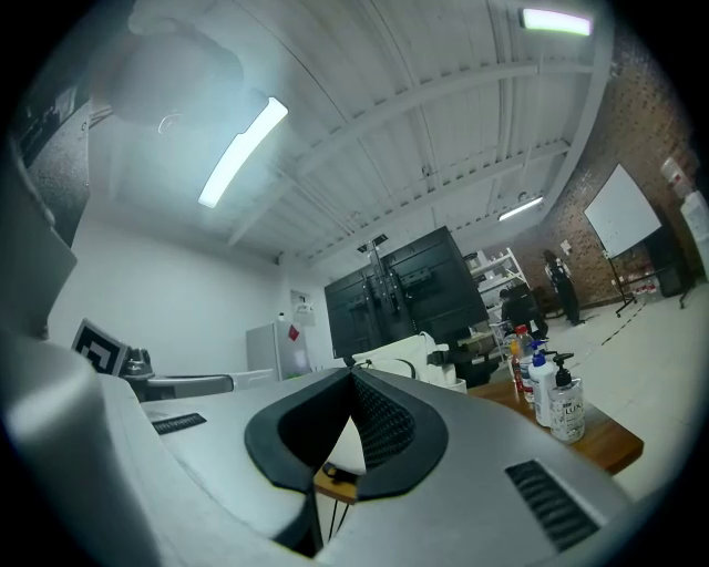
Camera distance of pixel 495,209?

~322.5 cm

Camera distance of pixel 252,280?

~234.4 cm

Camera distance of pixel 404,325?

~99.2 cm

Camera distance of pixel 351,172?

~194.7 cm

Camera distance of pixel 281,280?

~280.1 cm

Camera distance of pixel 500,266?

~341.2 cm

